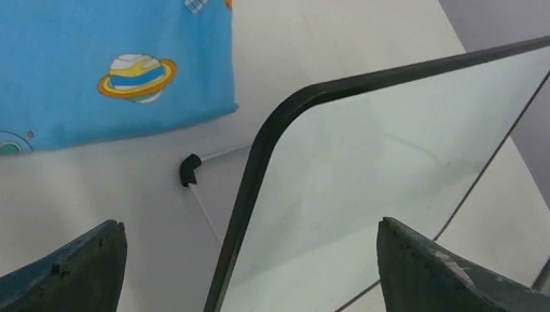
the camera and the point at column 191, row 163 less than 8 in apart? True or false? False
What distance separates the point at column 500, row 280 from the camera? 3.7 in
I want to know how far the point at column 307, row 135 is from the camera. 6.3 in
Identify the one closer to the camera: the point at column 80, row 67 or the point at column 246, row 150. The point at column 80, row 67
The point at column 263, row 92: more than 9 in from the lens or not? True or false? True
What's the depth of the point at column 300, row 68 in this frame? 18.1 in
